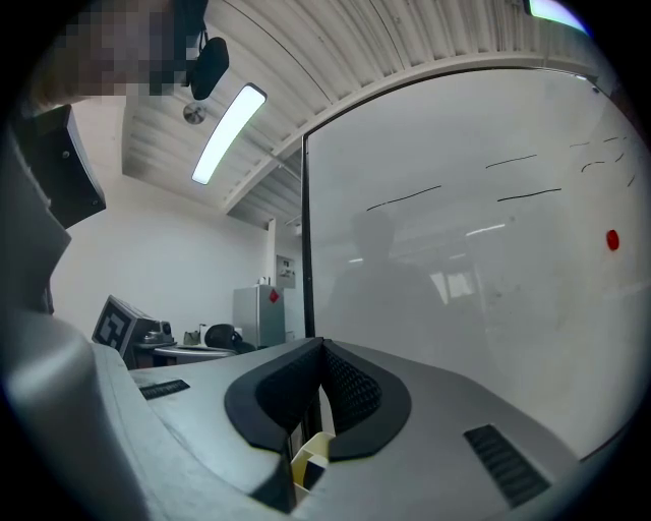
Query: Between the point at (284, 186) and the point at (433, 325), which is further from where the shot was taken?
Result: The farther one is the point at (284, 186).
Query: Which of the point at (318, 218) and the point at (428, 356) is the camera farther from?
Result: It's the point at (318, 218).
Query: Of the point at (204, 330) and the point at (211, 210), which one is farther from the camera?
Result: Farther: the point at (211, 210)
Query: How much is the distance from the point at (284, 186) to the point at (202, 190)?
Result: ~4.8 ft
Query: Looking at this photo, what's the depth of the point at (202, 190)?
Result: Maybe 7.0 ft.
